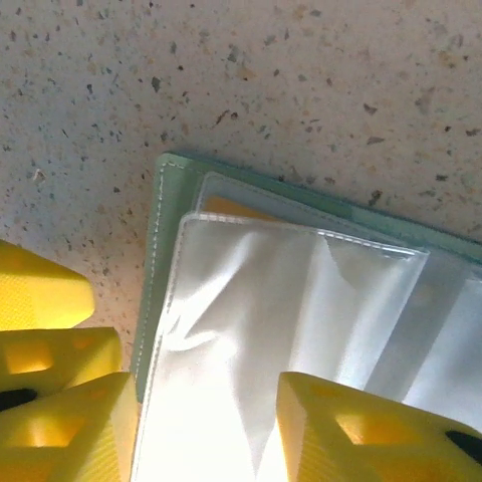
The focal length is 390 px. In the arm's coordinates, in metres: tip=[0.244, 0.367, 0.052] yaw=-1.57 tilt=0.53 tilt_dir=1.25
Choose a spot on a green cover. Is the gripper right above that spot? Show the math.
Green cover: at (180, 173)
Spot straight below the gripper: (258, 329)
Gap right in the image ≈ -0.031 m
Gap up in the image ≈ 0.045 m
Image right, in the arm's axes = (cos(yaw), sin(yaw)) = (cos(-1.57), sin(-1.57)) = (0.001, -1.000)
Image up, in the arm's axes = (-sin(yaw), cos(yaw)) = (1.000, 0.001)
Move = gap right × image right + gap up × image up = -0.031 × (0.001, -1.000) + 0.045 × (1.000, 0.001) = (0.045, 0.031) m
Goal = tip + move = (0.244, 0.367) + (0.045, 0.031) = (0.289, 0.398) m
Distance to move = √(0.045² + 0.031²) = 0.055 m
Lined up (within 0.02 m)? 0.055 ≥ 0.02, so no
